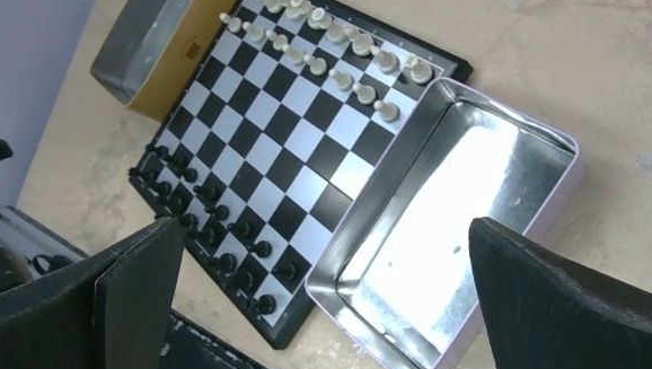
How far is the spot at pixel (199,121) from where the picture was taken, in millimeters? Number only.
523
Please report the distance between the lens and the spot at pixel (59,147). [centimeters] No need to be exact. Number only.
69
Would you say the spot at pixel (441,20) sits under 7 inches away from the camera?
no
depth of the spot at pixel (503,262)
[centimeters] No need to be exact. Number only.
12
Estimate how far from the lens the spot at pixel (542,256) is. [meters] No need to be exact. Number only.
0.11
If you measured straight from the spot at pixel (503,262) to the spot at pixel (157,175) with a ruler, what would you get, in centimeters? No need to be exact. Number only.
48
